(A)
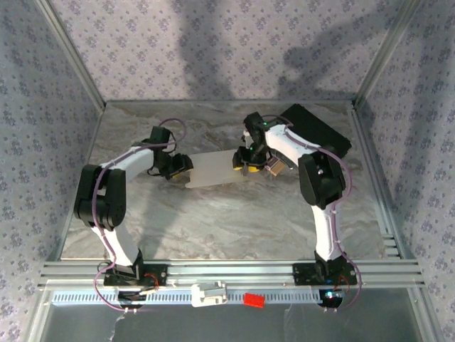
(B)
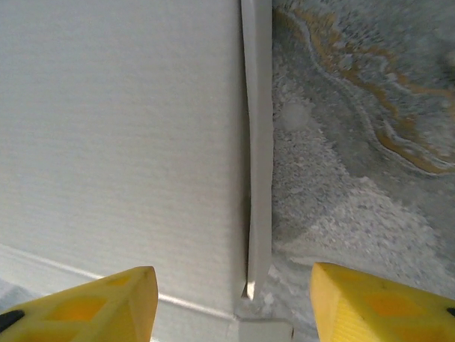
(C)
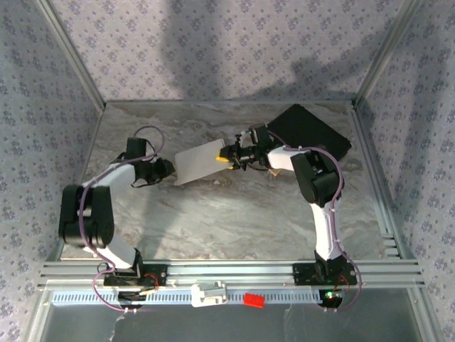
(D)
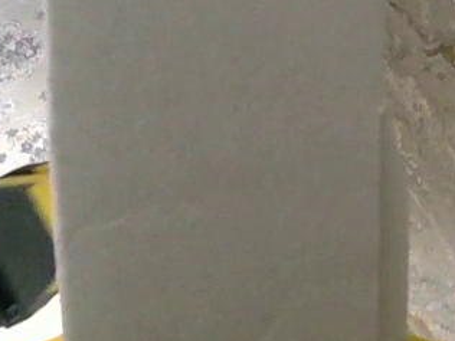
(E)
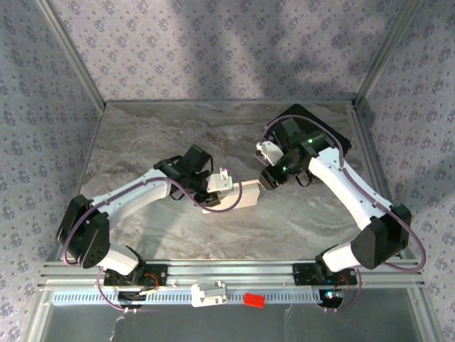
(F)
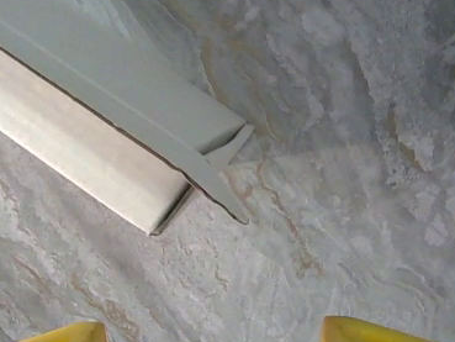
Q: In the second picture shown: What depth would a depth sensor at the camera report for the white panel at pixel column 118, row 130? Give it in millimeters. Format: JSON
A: {"estimate_mm": 125}
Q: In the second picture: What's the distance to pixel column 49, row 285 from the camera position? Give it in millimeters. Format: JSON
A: {"estimate_mm": 174}
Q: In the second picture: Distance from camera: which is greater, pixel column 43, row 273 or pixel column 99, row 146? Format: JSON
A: {"estimate": "pixel column 43, row 273"}
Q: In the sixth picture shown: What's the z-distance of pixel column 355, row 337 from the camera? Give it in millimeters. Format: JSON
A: {"estimate_mm": 82}
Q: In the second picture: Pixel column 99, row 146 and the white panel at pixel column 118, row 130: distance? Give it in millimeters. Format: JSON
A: {"estimate_mm": 13}
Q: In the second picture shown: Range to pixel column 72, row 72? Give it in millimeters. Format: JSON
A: {"estimate_mm": 128}
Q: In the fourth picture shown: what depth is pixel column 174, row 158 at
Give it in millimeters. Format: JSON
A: {"estimate_mm": 52}
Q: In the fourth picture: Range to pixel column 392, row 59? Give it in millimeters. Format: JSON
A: {"estimate_mm": 137}
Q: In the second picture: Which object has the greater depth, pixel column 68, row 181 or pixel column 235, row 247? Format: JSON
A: {"estimate": "pixel column 68, row 181"}
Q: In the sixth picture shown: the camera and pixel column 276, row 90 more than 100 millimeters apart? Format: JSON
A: {"estimate": true}
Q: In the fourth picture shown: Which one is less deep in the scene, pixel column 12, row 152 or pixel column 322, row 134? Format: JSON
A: {"estimate": "pixel column 322, row 134"}
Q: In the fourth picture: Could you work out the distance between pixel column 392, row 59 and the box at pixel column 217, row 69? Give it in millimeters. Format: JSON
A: {"estimate_mm": 97}
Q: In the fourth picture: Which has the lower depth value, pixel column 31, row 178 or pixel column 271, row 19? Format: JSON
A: {"estimate": "pixel column 271, row 19"}
